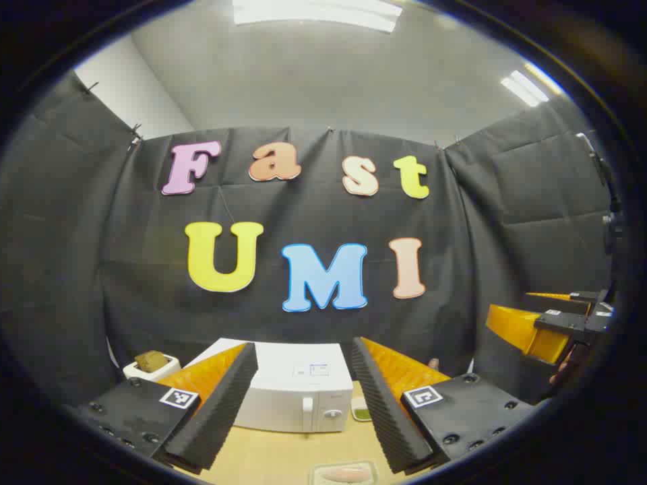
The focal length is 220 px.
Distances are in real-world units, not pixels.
Tell me how far it is between the spot at pixel x=461, y=270 and the spot at pixel x=409, y=115. Answer in a sentence.
Answer: A string stretched from the spot at pixel x=461, y=270 to the spot at pixel x=409, y=115 would measure 82.2 inches.
Tell me how far it is between the microwave at pixel x=295, y=388 and the spot at pixel x=172, y=267. Answer in a sentence.
Answer: A string stretched from the microwave at pixel x=295, y=388 to the spot at pixel x=172, y=267 would measure 29.1 inches.
Tell me how far it is between the spot at pixel x=193, y=180 and the spot at pixel x=232, y=222. Answer in a sentence.
Answer: A string stretched from the spot at pixel x=193, y=180 to the spot at pixel x=232, y=222 would measure 14.0 inches.
